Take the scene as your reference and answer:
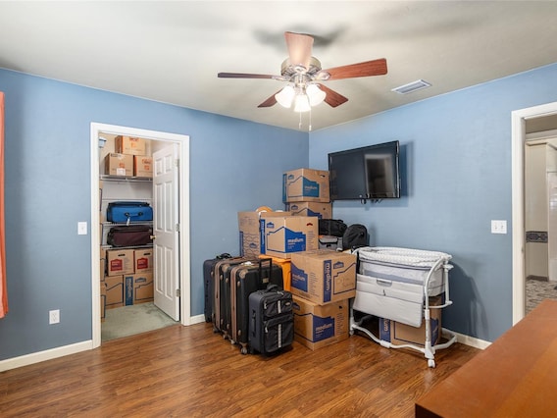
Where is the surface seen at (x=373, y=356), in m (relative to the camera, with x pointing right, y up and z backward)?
(0.85, -1.32, -2.71)

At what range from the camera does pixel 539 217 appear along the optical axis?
508cm

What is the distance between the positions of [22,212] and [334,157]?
3.32 meters

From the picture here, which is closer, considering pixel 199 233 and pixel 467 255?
pixel 467 255

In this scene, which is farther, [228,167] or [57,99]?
[228,167]

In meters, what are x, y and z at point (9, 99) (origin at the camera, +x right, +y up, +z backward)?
(-2.21, 0.90, -2.53)

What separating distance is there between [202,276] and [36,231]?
1.63 m

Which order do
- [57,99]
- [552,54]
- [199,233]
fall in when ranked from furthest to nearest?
[199,233], [57,99], [552,54]

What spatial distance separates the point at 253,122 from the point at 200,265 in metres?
1.95

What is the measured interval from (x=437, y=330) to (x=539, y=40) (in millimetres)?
2419

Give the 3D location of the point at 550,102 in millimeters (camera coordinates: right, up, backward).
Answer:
(2213, 865, -2441)

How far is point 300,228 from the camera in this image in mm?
3358

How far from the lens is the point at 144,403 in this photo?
209 centimetres

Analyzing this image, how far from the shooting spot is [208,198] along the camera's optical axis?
3636mm

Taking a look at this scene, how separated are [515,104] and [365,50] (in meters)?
1.50

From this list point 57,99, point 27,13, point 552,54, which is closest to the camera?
point 27,13

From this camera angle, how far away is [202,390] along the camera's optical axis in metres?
2.23

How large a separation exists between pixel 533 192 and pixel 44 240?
22.8 ft

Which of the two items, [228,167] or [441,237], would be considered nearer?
[441,237]

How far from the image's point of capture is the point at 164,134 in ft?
10.9

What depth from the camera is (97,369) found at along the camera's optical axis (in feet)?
8.35

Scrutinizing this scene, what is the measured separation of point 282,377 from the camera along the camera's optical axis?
2387mm

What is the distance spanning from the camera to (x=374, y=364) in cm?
257
